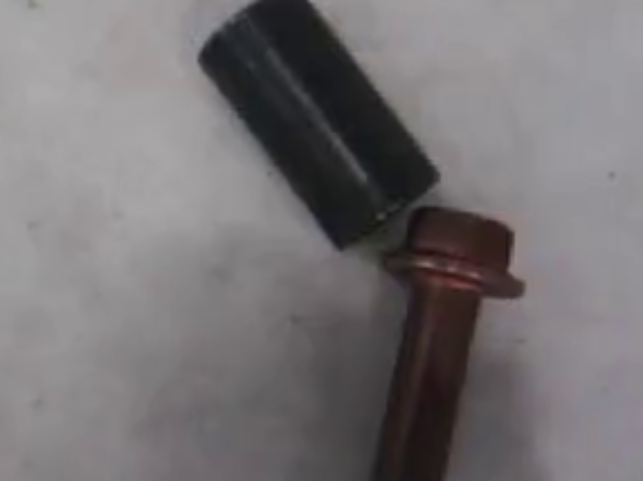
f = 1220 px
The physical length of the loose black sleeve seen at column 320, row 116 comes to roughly 3 centimetres.
